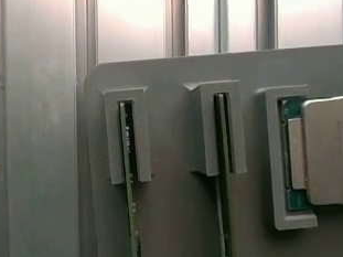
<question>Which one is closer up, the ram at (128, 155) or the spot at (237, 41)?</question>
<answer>the ram at (128, 155)</answer>
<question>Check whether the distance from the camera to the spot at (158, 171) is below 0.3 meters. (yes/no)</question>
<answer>yes</answer>
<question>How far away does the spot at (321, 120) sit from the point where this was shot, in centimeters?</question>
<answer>around 18.0 centimeters</answer>
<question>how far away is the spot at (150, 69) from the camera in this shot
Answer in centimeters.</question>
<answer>around 18.8 centimeters</answer>
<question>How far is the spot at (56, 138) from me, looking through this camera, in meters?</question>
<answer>around 0.188 meters</answer>
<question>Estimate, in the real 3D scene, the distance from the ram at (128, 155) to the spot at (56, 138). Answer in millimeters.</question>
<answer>around 43 millimeters</answer>
